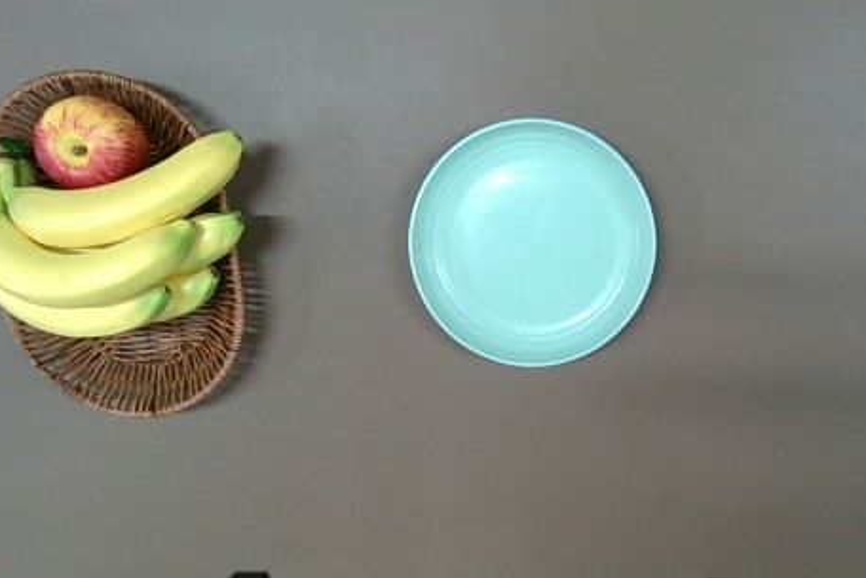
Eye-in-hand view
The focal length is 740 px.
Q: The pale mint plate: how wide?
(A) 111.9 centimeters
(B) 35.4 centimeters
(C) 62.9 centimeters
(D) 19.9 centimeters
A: D
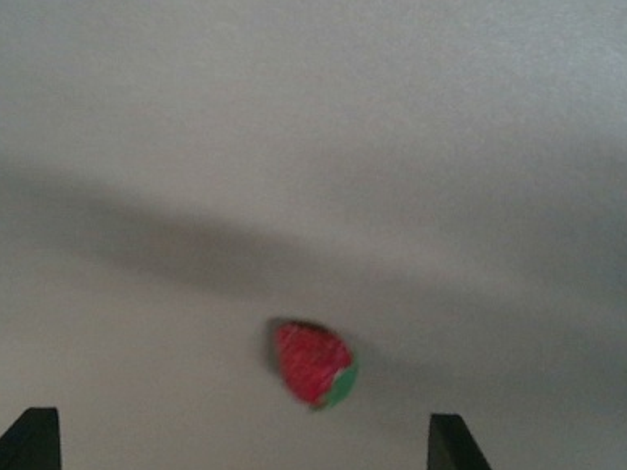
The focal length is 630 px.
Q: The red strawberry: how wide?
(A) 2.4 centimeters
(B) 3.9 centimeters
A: B
